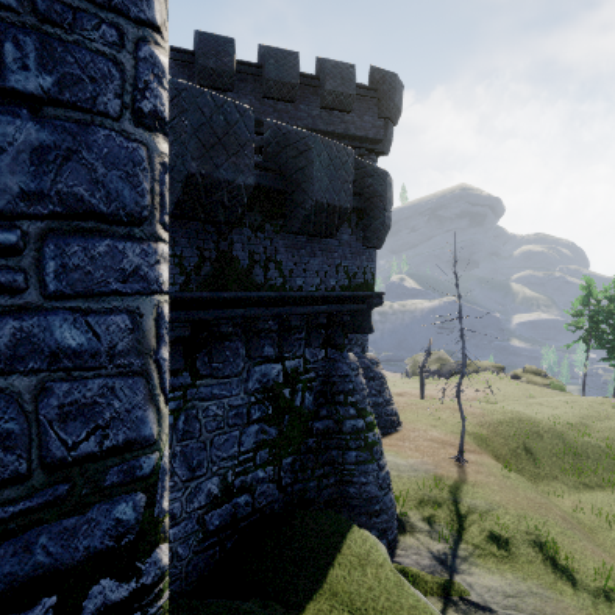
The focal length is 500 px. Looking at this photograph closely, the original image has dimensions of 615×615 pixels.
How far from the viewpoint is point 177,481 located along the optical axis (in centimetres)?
915

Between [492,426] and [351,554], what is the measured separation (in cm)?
1597

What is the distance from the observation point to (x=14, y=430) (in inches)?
80.1

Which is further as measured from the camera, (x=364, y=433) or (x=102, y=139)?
(x=364, y=433)

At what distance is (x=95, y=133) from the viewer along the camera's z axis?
88.2 inches

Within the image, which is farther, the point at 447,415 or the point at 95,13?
the point at 447,415

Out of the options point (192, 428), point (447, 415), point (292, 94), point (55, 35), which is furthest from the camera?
point (447, 415)

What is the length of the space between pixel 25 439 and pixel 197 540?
28.2 feet

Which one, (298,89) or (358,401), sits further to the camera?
(298,89)

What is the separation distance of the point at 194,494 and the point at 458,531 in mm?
8081

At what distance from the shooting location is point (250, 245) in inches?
376

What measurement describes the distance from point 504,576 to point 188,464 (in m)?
8.41

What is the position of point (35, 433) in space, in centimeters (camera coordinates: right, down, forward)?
(-114, 53, 210)

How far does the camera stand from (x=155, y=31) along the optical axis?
246 cm

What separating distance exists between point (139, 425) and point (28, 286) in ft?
2.79

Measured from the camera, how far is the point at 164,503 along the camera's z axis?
2.68m

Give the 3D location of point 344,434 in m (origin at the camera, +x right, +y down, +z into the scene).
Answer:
(0.94, 3.23, 12.46)

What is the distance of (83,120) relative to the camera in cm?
219

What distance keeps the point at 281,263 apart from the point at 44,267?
8242 mm

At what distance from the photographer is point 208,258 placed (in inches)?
346

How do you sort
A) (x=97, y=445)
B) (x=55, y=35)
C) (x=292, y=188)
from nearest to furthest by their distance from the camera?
(x=55, y=35)
(x=97, y=445)
(x=292, y=188)

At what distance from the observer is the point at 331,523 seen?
427 inches

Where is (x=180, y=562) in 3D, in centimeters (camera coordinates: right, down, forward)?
(-240, 484, 931)
